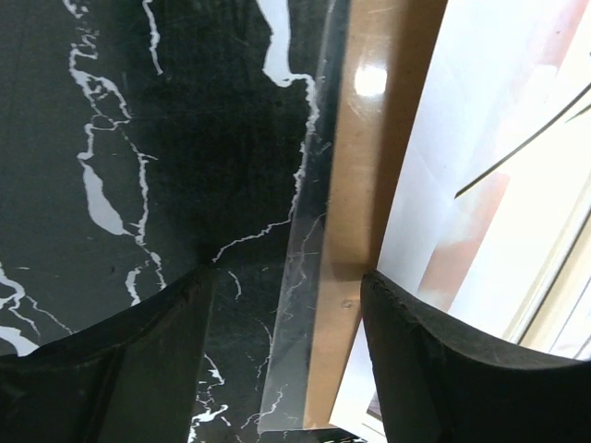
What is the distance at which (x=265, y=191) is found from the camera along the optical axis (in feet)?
0.43

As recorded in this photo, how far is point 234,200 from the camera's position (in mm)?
131

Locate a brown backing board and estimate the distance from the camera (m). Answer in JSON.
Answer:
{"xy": [369, 138], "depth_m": 0.121}

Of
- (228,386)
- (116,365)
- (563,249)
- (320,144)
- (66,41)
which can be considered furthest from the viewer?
(228,386)

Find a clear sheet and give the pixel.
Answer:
(301,276)

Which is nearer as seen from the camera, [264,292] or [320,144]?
[320,144]

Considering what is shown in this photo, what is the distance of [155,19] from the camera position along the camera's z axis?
0.315 feet

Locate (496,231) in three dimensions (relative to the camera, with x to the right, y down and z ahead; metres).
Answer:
(0.071, 0.003, 0.140)

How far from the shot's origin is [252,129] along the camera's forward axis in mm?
117

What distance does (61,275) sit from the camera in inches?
5.49

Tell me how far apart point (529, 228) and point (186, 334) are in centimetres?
12.0

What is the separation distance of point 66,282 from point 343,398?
149 mm

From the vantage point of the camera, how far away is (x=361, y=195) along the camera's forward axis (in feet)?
0.44

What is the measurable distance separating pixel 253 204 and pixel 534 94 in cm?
8.8

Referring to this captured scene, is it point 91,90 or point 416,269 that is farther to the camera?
point 416,269

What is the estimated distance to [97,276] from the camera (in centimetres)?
14.2

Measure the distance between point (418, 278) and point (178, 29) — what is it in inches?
4.68

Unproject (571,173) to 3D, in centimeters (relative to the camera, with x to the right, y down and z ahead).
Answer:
(8.8, -1.5, 12.6)

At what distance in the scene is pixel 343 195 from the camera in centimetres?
13.3
